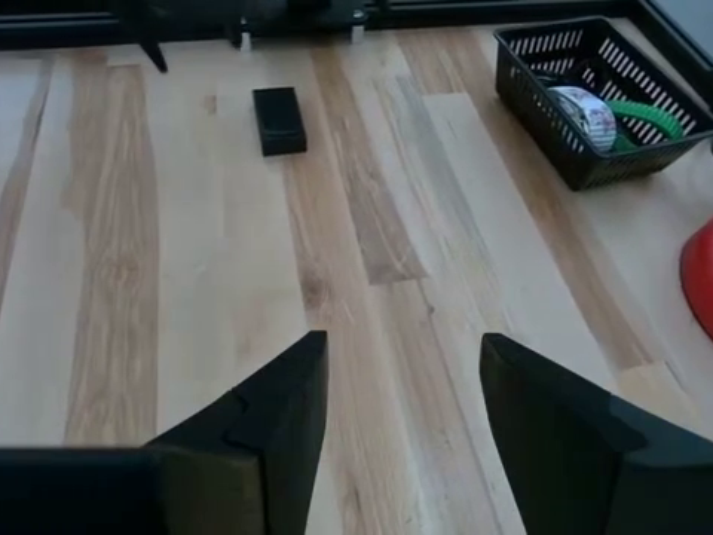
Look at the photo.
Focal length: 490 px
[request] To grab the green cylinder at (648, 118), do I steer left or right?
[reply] Right.
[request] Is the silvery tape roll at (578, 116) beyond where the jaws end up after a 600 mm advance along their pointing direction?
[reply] No.
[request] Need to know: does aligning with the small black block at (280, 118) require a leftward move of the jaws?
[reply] Yes.
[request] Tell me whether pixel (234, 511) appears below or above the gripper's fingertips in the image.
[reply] Below.
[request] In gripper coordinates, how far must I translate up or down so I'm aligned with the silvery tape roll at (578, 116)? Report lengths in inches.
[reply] 1.5 in up.
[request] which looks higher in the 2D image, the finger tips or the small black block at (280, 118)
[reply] The small black block at (280, 118).
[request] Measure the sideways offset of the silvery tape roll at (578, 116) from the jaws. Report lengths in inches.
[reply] 5.7 in right.
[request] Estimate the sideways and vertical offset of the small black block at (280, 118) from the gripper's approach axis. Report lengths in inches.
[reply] 2.9 in left, 1.4 in up.
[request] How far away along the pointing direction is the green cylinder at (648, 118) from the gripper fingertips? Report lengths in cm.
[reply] 28.2 cm.
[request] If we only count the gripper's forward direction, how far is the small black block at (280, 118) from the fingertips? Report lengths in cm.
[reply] 29.5 cm.
